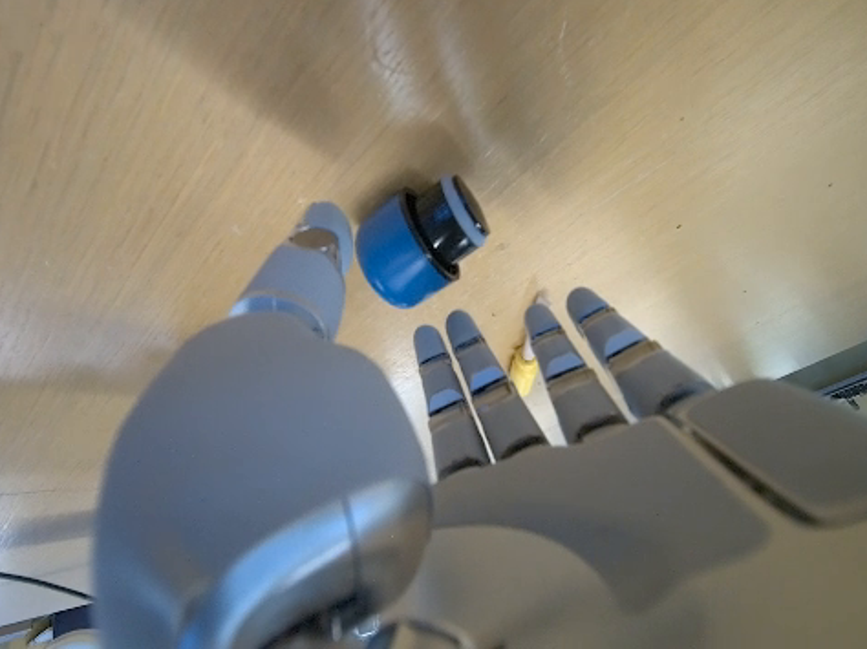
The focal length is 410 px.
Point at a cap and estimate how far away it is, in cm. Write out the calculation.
Position in the image: (419, 238)
Opposite edges: (364, 276), (476, 204)
Size in the image = √((476 − 364)² + (276 − 204)²) = 133 px
True size ≈ 5.6 cm
Depth = focal length × true size ÷ size in the image = 410 × 5.6 ÷ 133 = 17.3 cm
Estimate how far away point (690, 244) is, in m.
0.315
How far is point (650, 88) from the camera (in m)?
0.181
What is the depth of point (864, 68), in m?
0.212
